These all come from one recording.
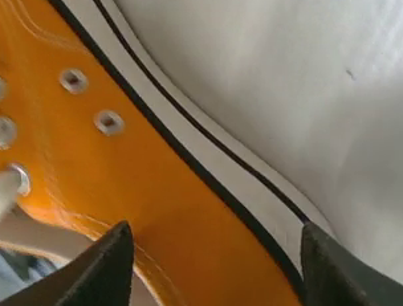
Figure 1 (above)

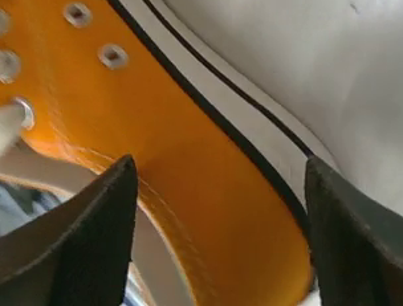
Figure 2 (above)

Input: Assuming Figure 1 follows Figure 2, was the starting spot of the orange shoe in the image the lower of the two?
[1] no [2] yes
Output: [1]
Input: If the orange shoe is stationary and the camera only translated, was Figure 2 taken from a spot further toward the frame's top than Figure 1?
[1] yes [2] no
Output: [2]
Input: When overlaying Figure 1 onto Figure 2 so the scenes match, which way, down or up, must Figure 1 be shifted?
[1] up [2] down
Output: [1]
